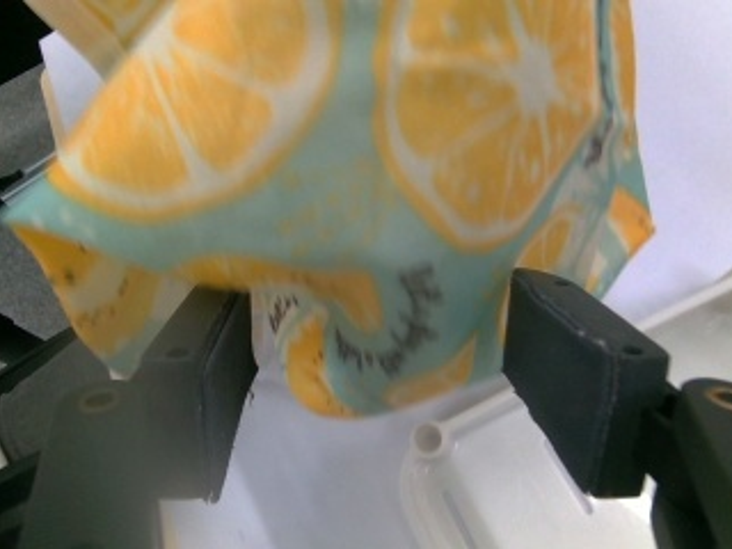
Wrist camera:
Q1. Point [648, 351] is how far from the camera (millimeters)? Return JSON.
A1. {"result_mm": 75}

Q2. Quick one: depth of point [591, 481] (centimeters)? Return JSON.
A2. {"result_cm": 7.9}

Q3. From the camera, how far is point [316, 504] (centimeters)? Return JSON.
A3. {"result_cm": 25.5}

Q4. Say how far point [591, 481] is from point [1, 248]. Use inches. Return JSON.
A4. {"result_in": 61.1}

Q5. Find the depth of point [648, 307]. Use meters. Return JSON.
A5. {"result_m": 0.261}

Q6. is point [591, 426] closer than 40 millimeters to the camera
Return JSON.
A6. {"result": false}

